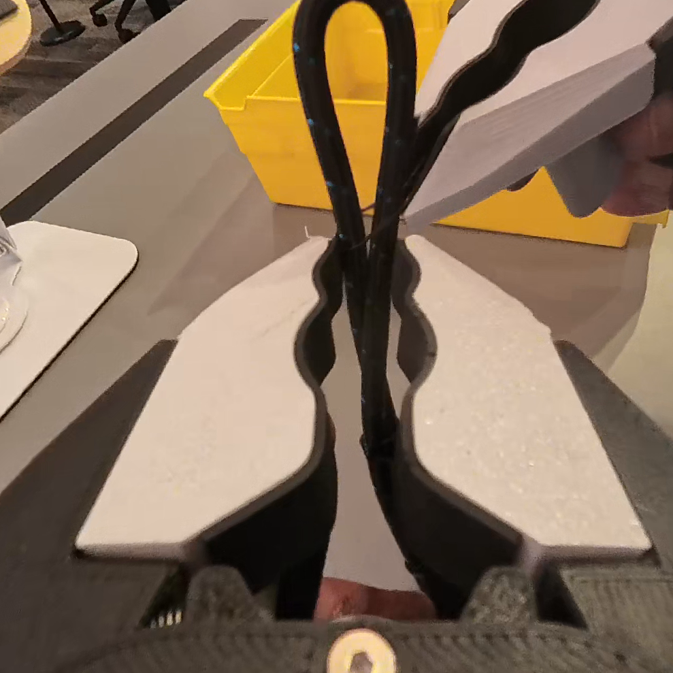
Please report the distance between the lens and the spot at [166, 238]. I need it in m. 0.450m.
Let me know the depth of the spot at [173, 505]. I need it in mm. 70mm.
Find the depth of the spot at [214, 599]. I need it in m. 0.061m.
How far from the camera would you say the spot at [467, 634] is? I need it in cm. 5.4cm.
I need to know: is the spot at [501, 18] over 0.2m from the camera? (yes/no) No.
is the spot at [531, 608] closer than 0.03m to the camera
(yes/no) No.
